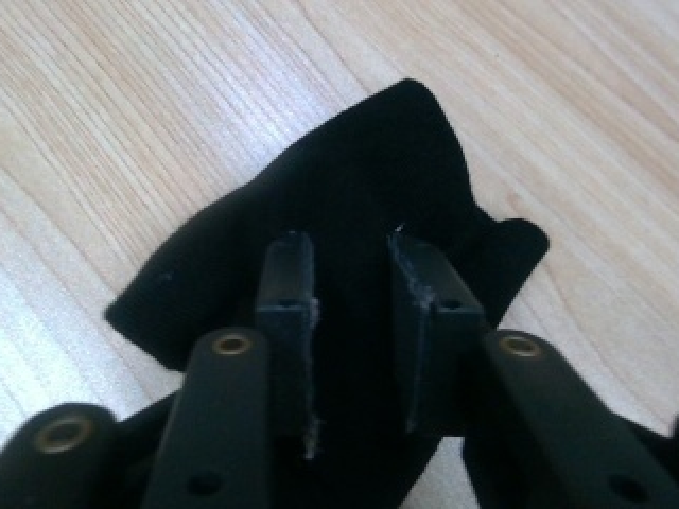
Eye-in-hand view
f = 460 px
I'm trying to figure out how much farther back the spot at (x=665, y=348) is than the spot at (x=461, y=302). Any idea? Answer in a sentence.
The offset in depth of the spot at (x=665, y=348) relative to the spot at (x=461, y=302) is 4.9 centimetres.

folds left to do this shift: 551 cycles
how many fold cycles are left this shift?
There are 551 cycles left this shift.

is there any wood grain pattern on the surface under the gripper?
Yes, the surface has a visible wood grain pattern.

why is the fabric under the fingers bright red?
It isn't red, the fabric under the fingers is black.

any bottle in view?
No, no bottle in view.

